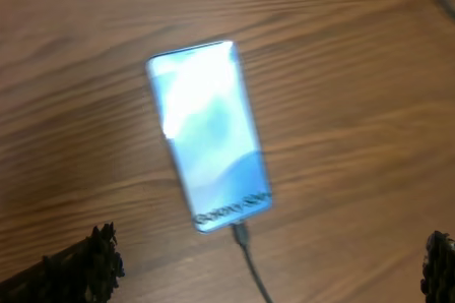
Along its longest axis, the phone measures 0.16 m.
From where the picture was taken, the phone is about 0.28 m away.
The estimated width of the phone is 0.08 m.
